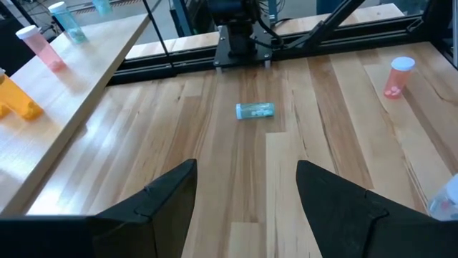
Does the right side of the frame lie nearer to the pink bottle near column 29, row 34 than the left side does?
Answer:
No.
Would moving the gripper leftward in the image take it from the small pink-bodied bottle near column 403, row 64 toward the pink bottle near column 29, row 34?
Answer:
Yes.
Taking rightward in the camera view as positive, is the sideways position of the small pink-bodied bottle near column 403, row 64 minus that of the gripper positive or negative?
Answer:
Positive.
